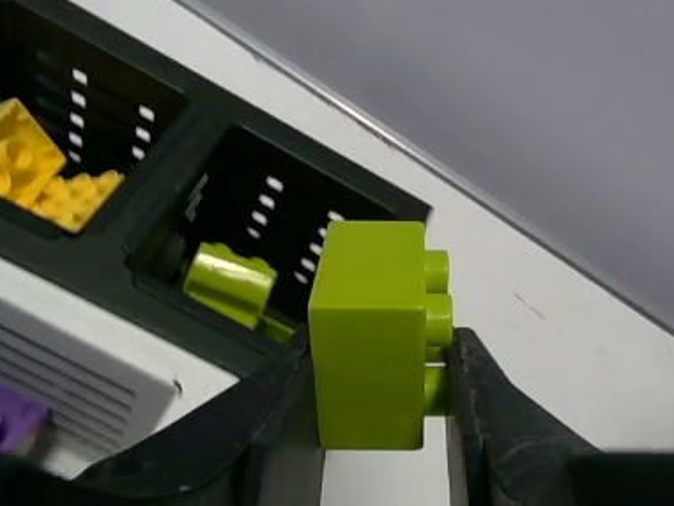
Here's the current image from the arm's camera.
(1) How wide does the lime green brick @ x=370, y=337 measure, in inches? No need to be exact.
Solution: Approximately 1 inch.
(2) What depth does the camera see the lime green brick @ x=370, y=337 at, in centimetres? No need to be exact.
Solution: Approximately 12 centimetres.
